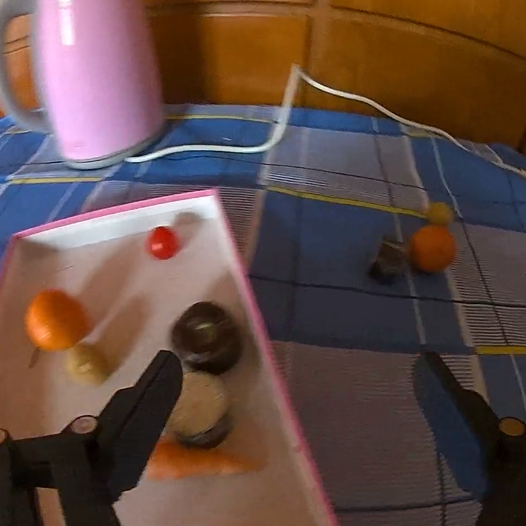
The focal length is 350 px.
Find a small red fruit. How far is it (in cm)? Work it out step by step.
Position in the image: (163, 243)
Endpoints: (151, 229), (173, 256)
Size in pixels = sqrt((173 - 151)**2 + (256 - 229)**2) = 35 px
Actual size ~ 2.6 cm
Distance = focal length * actual size / size in pixels = 350 * 2.6 / 35 = 26.0 cm
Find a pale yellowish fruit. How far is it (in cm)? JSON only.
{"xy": [87, 364], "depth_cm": 16.5}
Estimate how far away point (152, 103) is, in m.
0.348
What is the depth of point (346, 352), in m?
0.217
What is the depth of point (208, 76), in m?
0.456
